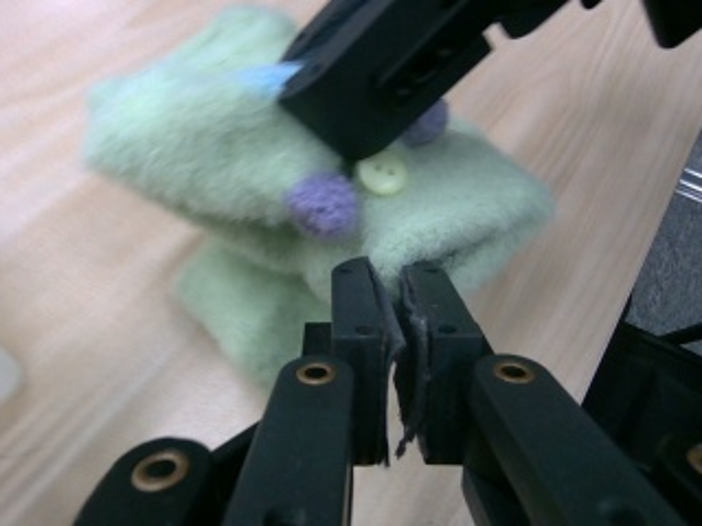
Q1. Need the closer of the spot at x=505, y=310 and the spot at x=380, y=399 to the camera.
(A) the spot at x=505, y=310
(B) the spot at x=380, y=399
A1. (B) the spot at x=380, y=399

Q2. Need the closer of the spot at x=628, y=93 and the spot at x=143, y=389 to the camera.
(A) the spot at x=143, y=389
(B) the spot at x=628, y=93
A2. (A) the spot at x=143, y=389

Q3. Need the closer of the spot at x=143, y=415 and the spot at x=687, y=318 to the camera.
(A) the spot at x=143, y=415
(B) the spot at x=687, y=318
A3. (A) the spot at x=143, y=415

